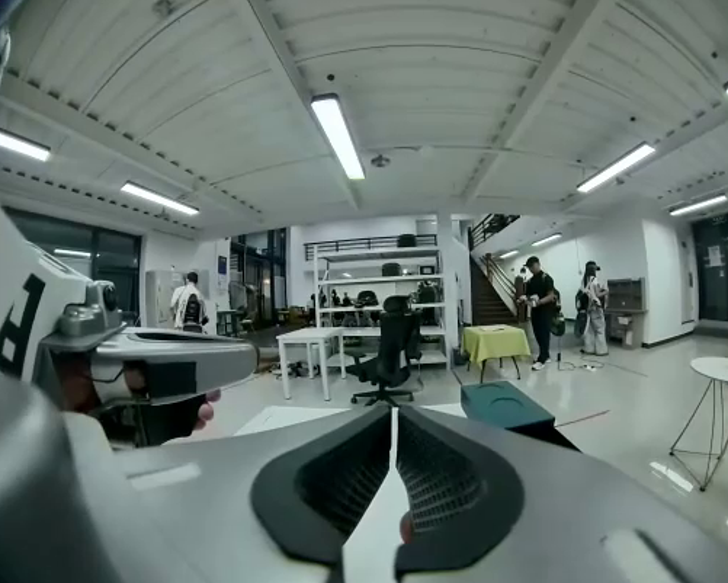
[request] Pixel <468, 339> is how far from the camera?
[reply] Close to 266.6 centimeters.
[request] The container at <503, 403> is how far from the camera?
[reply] Close to 42.8 centimeters.
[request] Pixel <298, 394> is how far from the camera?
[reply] Close to 257.6 centimeters.
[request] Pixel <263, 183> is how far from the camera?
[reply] Close to 304.3 centimeters.
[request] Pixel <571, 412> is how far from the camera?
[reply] Close to 130.1 centimeters.
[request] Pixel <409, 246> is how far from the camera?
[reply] Close to 323.6 centimeters.
